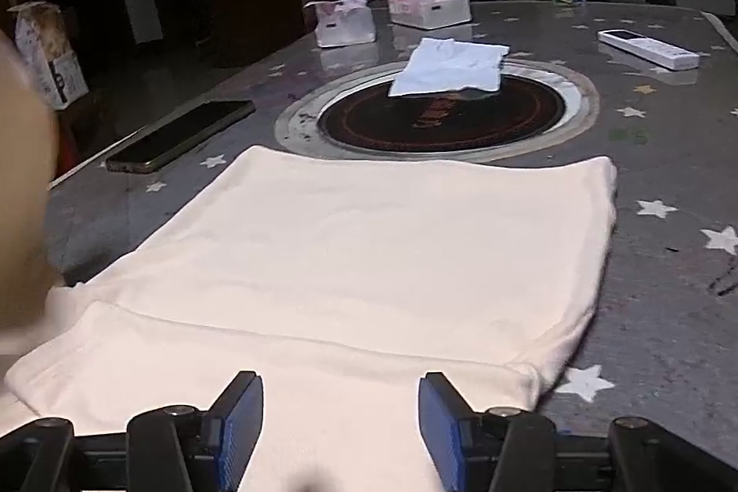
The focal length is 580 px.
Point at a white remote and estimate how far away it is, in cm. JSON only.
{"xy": [667, 56], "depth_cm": 54.5}
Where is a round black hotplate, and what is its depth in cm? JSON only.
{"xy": [367, 120], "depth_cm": 54.4}
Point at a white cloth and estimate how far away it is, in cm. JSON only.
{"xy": [337, 280], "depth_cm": 30.9}
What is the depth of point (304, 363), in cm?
25.5
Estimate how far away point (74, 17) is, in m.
4.229
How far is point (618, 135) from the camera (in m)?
0.423
